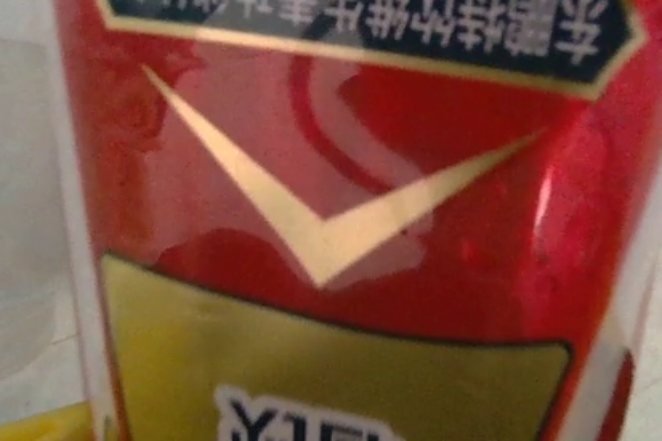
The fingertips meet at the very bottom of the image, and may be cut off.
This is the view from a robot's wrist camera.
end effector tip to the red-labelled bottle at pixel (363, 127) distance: 2.4in
